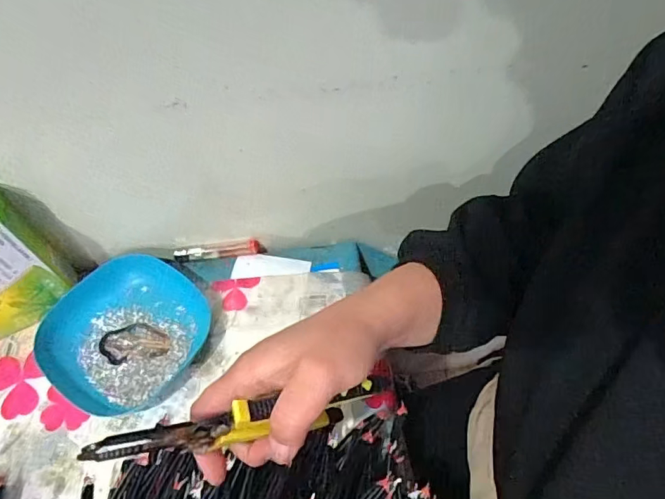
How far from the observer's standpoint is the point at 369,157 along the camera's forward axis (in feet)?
1.37

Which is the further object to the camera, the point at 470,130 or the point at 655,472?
the point at 470,130

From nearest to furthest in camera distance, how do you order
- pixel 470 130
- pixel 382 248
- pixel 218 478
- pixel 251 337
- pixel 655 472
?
pixel 655 472 < pixel 218 478 < pixel 470 130 < pixel 251 337 < pixel 382 248

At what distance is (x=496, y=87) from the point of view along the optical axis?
14.76 inches

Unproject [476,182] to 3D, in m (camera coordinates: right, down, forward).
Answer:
(0.139, -0.065, 0.469)

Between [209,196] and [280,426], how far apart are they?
26.4 centimetres

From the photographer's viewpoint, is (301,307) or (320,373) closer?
(320,373)

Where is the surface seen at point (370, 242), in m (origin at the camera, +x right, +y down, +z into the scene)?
(0.042, -0.007, 0.530)

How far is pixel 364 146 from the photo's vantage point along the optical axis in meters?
0.41

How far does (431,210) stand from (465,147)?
8.7 cm

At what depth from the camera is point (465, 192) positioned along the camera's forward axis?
1.569 feet

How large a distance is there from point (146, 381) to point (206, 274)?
11.8 cm

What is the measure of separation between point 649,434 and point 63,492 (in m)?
0.41

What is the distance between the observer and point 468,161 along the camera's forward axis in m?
0.44

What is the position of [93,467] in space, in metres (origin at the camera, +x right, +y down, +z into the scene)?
(-0.196, 0.179, 0.398)

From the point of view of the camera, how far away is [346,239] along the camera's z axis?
51.3 centimetres

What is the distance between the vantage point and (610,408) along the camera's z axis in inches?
9.34

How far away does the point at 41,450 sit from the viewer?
40.7 cm

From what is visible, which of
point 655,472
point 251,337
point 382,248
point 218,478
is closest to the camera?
point 655,472

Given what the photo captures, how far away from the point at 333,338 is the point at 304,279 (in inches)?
8.11

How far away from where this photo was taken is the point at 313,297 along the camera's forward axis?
1.553ft

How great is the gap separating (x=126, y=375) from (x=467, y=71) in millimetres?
383
